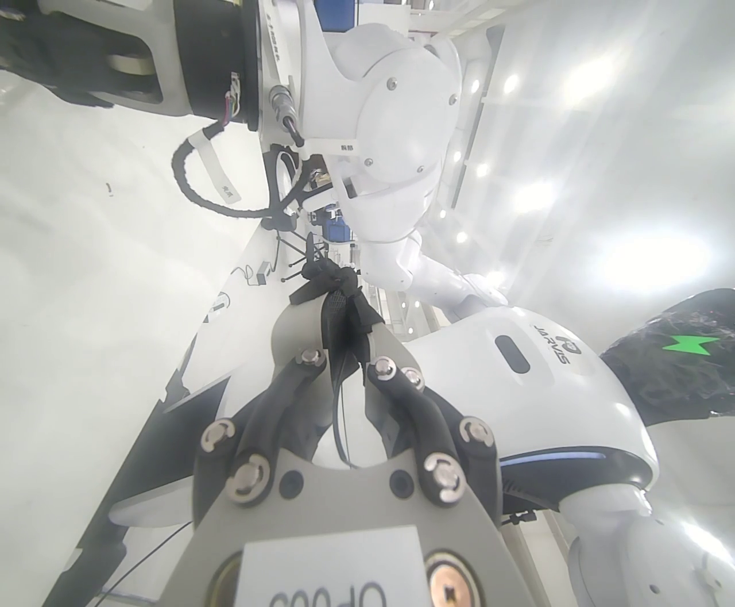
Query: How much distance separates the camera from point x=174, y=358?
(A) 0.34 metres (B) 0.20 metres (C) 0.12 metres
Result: (A) 0.34 metres
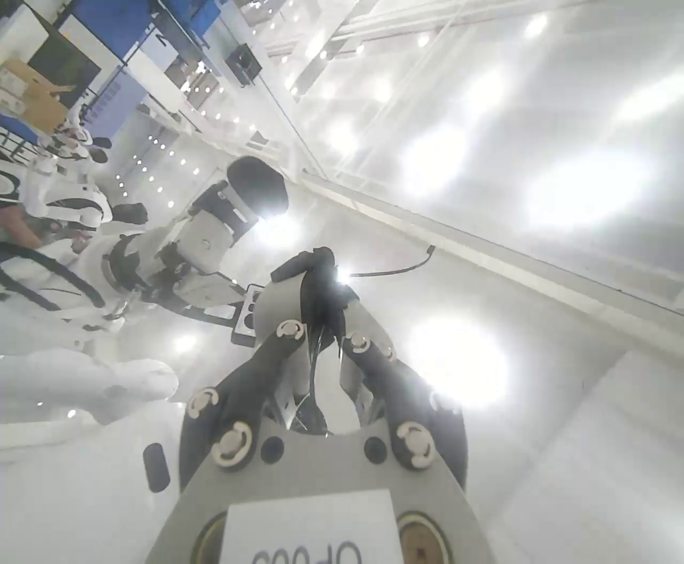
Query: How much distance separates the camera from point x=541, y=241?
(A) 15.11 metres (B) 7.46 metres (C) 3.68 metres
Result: (C) 3.68 metres
